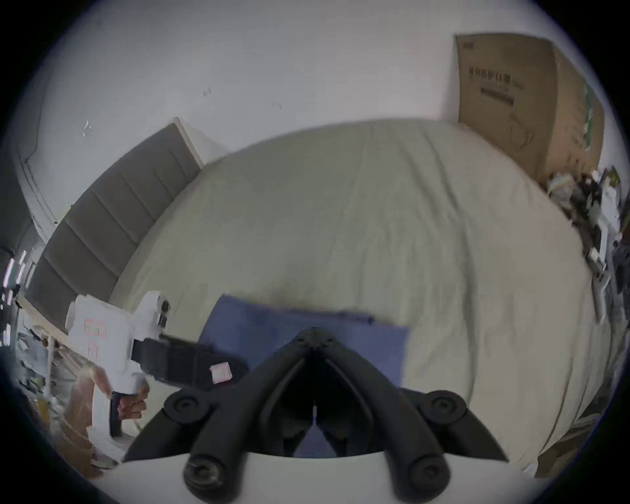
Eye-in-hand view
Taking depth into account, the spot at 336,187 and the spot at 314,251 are 17.6cm apart.
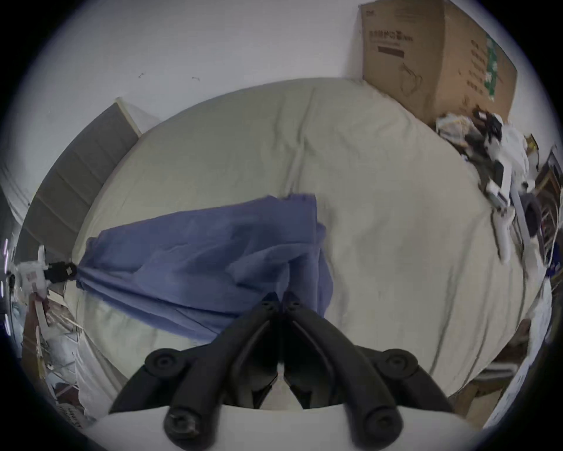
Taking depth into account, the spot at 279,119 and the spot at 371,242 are 36.3cm apart.
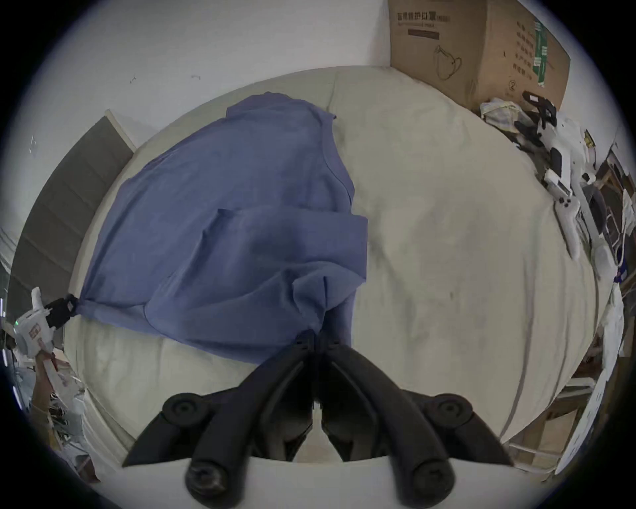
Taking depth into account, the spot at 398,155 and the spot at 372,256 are 15.3cm apart.
